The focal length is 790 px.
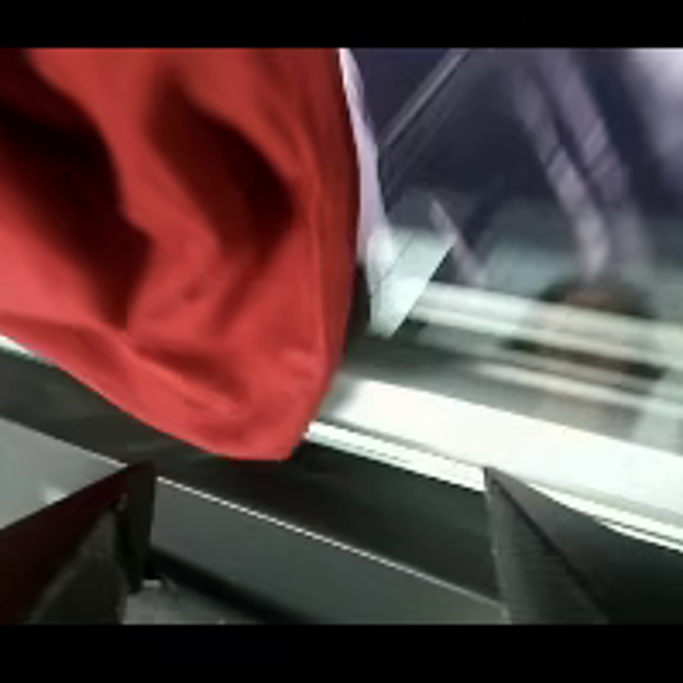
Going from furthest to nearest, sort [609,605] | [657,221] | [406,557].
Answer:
[406,557]
[657,221]
[609,605]

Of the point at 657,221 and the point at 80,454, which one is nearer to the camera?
the point at 657,221

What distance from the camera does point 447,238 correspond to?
0.701ft

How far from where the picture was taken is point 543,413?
23.8 centimetres

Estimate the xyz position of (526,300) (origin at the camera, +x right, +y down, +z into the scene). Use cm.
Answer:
(5.0, -1.1, 21.6)

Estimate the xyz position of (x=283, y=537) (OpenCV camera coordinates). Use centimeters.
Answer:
(-2.1, 7.1, 28.1)

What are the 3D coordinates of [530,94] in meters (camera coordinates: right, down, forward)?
(0.041, -0.054, 0.179)

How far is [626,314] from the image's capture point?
206 mm

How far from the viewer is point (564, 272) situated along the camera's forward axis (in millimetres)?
206

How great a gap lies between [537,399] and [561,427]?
0.037ft

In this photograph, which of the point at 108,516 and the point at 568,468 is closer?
the point at 108,516

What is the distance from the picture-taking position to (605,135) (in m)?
0.178

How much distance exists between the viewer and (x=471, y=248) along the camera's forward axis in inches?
8.38

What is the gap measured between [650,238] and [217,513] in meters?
0.181

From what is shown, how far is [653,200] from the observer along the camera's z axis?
0.184m

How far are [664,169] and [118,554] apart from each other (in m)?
0.139

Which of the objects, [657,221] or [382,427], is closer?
[657,221]

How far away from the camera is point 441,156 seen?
198 mm

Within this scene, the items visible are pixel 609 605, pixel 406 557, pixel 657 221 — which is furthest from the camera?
pixel 406 557

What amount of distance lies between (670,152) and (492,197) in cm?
4.1

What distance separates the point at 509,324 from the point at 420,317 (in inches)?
1.06

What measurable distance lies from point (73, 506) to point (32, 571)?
0.026m

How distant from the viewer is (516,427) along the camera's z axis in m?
0.245
